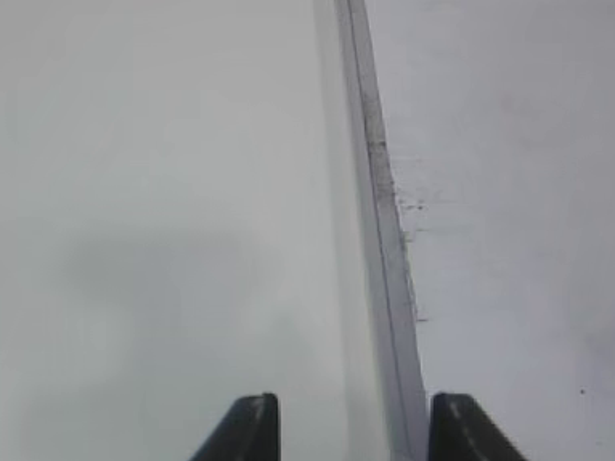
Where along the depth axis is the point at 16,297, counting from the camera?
about 38.3 centimetres
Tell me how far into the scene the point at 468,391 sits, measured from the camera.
about 33.0 centimetres
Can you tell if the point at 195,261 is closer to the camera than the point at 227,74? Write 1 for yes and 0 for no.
1
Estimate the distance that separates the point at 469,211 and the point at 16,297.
about 22.4 centimetres
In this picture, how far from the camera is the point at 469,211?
about 39.5 centimetres
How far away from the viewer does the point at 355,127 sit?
about 44.4 centimetres
